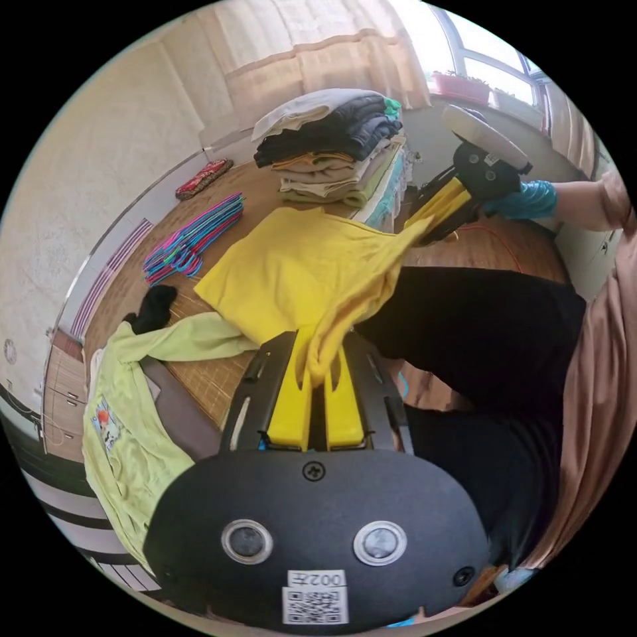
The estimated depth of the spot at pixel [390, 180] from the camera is 567 millimeters.
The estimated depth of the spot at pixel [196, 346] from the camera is 315 millimeters.
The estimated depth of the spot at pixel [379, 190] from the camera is 517 millimeters.
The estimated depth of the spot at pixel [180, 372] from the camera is 318 millimeters.
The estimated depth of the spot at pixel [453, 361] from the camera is 218 millimeters.
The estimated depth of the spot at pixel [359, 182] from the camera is 419 millimeters.
